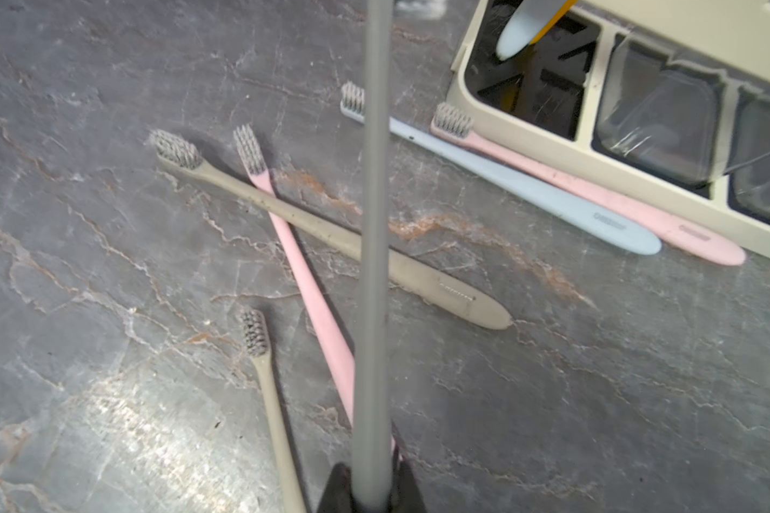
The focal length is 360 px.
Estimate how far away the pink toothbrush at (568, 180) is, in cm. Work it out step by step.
Physical size ≈ 18.2 cm
Edges: (435, 116), (740, 264)
Size in the image = √((740 - 435)² + (264 - 116)²) = 339 px
Distance = focal length × physical size / size in the image = 360 × 18.2 / 339 = 19.3 cm
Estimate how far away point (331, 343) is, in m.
0.168
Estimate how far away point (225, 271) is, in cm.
17.5
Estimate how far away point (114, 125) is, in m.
0.184
